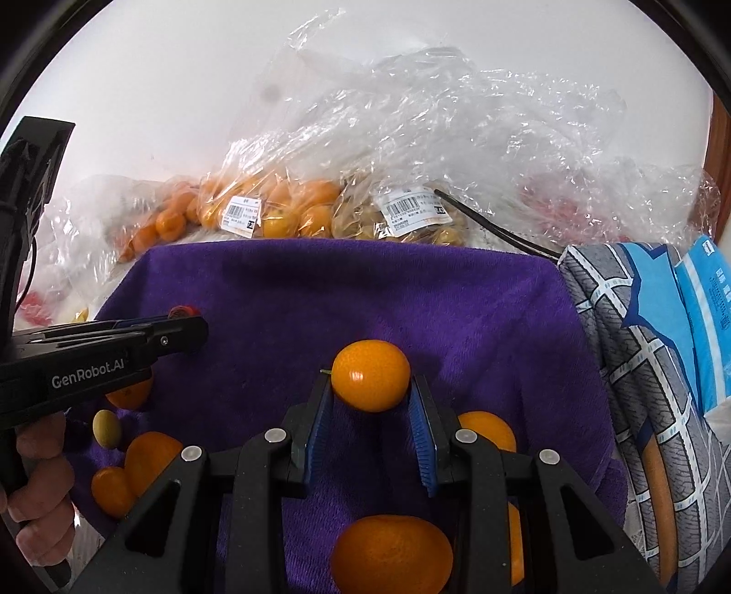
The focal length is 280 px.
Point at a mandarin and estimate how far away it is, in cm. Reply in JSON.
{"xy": [371, 372], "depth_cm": 10.9}
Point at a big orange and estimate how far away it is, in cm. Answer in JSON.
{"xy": [382, 553], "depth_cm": 6.1}
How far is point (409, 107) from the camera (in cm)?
21.3
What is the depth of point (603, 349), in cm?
11.6
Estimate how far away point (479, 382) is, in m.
0.129
